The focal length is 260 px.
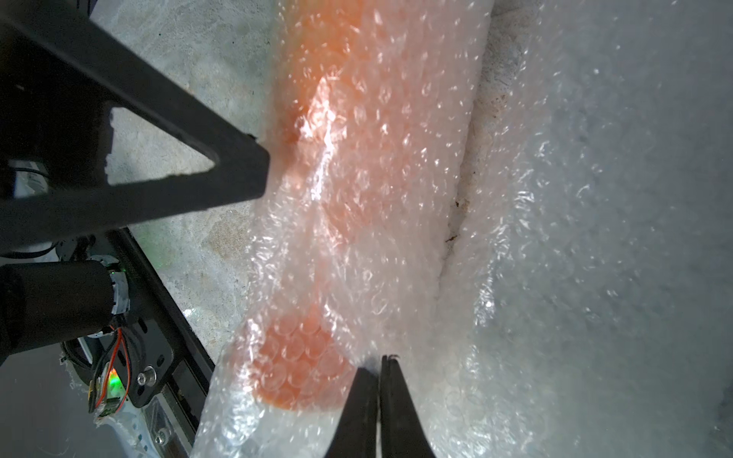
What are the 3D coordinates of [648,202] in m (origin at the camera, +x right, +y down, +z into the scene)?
(0.134, -0.011, 0.124)

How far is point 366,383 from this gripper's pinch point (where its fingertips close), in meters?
0.017

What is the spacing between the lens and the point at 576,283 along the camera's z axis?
131 millimetres

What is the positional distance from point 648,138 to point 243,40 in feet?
0.926

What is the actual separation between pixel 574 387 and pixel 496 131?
13.2 cm

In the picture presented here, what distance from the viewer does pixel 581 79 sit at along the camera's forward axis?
5.35 inches

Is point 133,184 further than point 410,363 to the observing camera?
No

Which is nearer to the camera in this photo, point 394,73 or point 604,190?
point 394,73

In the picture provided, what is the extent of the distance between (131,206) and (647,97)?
215mm

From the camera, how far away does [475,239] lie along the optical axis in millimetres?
148

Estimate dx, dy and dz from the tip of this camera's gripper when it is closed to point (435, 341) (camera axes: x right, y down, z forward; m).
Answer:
(0.036, 0.012, 0.056)

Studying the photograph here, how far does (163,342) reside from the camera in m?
0.219

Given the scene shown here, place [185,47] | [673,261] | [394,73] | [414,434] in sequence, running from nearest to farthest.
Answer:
[414,434] → [394,73] → [673,261] → [185,47]

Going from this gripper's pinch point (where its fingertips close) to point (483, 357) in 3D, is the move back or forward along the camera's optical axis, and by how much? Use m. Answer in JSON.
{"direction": "forward", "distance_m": 0.048}

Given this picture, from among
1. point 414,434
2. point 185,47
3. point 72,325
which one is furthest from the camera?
point 185,47

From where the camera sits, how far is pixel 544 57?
0.142 m

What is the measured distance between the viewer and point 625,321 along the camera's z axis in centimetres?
12.4

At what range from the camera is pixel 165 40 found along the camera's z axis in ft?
0.828

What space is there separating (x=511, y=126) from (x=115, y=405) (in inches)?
14.70

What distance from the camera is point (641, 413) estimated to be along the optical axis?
0.396 ft

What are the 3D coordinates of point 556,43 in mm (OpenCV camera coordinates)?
(101, -94, 140)

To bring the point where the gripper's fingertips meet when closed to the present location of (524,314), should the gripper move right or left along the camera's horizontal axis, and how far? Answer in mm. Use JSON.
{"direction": "right", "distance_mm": 81}

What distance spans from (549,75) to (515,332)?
13.2cm

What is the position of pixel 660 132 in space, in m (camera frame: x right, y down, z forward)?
(0.140, -0.043, 0.124)

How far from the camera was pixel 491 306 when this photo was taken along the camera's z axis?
143 millimetres

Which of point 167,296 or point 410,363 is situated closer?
point 410,363

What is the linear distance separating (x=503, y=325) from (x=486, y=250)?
0.039m
